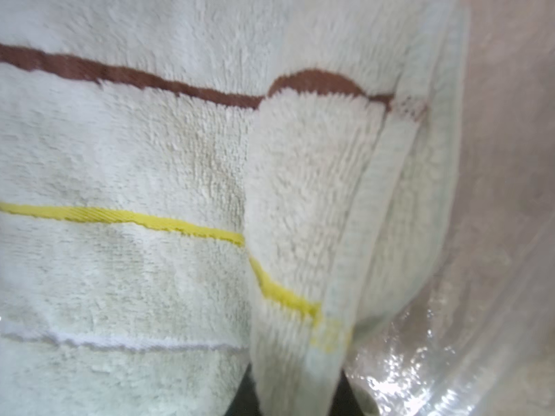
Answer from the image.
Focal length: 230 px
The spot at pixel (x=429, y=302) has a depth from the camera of 11 centimetres.
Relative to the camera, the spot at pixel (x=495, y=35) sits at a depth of 11 centimetres.
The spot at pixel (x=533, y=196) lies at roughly 11 centimetres from the camera.
